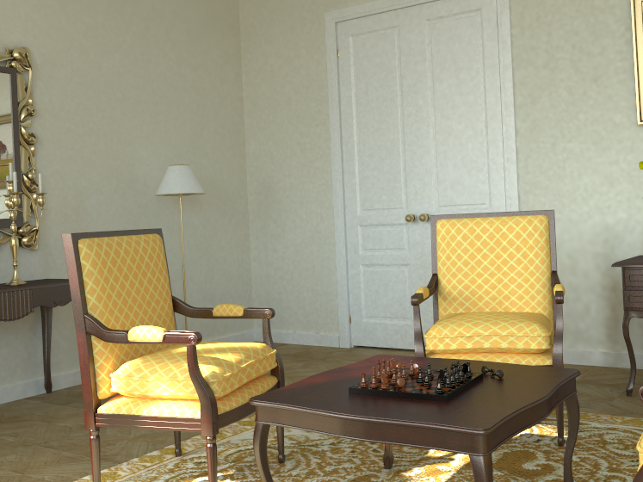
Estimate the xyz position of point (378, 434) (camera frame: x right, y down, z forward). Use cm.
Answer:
(17, 59, 234)

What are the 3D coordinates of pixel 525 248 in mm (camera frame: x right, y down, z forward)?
(1078, 38, 4018)

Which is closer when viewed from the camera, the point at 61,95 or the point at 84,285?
the point at 84,285

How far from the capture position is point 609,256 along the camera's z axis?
202 inches

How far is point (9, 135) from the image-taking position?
501cm

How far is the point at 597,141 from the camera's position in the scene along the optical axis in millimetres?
5141

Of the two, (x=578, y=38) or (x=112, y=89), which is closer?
(x=578, y=38)

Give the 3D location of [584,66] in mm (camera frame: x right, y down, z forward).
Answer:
(1805, -1194, 5158)

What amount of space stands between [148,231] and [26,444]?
1.39 metres

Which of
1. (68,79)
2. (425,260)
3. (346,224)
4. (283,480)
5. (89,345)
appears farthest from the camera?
(346,224)

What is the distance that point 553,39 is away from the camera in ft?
17.3

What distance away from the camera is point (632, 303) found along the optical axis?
4.28 metres

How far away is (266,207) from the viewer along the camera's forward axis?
6.87 metres

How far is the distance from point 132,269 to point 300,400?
113 cm

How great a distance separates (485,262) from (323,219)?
8.53 feet

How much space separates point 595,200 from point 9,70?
158 inches

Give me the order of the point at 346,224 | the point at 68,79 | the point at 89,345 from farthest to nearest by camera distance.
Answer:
the point at 346,224 → the point at 68,79 → the point at 89,345

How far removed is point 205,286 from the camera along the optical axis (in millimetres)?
6524

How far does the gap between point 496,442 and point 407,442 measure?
259 millimetres

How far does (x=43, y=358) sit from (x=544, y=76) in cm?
395

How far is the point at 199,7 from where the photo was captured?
6.52m

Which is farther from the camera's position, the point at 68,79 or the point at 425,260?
the point at 425,260

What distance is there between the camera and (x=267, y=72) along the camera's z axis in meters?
6.78
